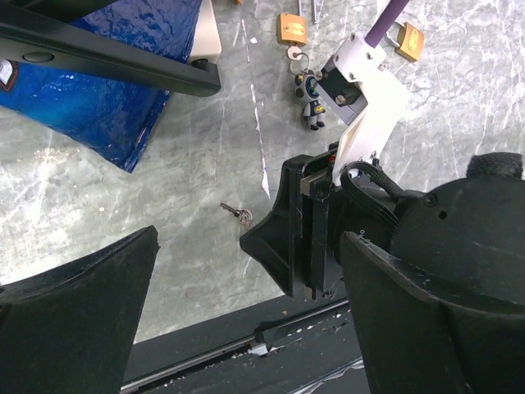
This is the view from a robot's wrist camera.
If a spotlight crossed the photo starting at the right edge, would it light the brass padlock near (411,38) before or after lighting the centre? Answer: Before
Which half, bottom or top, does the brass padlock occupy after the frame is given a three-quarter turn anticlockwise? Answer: Bottom
